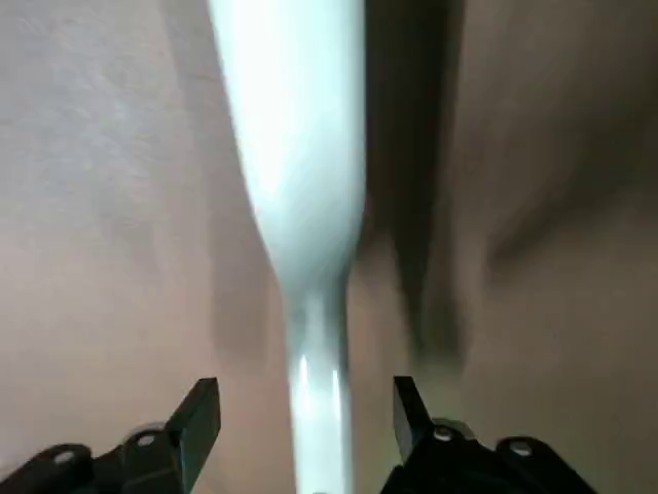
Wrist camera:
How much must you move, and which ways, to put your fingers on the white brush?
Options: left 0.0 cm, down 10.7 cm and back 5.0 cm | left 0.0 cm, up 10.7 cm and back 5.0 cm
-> left 0.0 cm, up 10.7 cm and back 5.0 cm
